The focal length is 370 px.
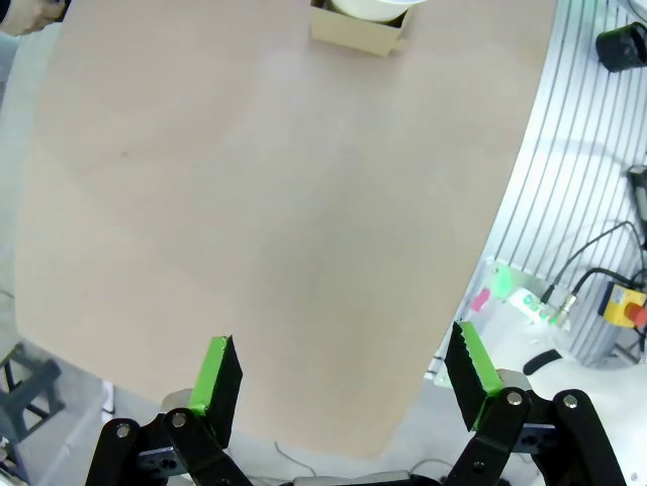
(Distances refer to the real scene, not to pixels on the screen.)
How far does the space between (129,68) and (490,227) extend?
46.7cm

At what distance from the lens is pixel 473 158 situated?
0.384m

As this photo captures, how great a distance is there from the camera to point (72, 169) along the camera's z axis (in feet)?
1.247

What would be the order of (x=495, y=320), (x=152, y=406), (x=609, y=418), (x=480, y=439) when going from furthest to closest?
(x=152, y=406) > (x=495, y=320) > (x=609, y=418) > (x=480, y=439)

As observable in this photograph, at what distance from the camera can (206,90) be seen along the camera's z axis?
14.31 inches

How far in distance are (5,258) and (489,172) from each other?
2.011 meters

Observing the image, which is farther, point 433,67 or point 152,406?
point 152,406

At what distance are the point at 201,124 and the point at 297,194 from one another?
0.133 m

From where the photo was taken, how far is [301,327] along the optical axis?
1.415 ft

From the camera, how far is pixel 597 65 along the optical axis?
0.481 m

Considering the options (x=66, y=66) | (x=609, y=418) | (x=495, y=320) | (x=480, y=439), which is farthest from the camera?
(x=495, y=320)

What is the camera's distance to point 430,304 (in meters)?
0.426

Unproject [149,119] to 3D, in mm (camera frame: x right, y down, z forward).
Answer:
(-199, -146, 369)

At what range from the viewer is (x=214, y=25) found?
34.5 centimetres

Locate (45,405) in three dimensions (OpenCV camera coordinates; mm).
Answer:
(-1600, 905, 1540)

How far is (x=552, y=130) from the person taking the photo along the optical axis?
1.674 ft

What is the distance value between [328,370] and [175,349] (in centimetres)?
20.0

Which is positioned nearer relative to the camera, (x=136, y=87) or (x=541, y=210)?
(x=136, y=87)

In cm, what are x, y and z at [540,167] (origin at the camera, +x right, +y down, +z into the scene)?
(36.0, -13.4, 52.5)

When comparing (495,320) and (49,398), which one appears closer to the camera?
(495,320)

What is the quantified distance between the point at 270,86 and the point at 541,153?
445 millimetres

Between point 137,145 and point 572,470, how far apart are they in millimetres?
452

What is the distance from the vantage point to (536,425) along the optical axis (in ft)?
0.272
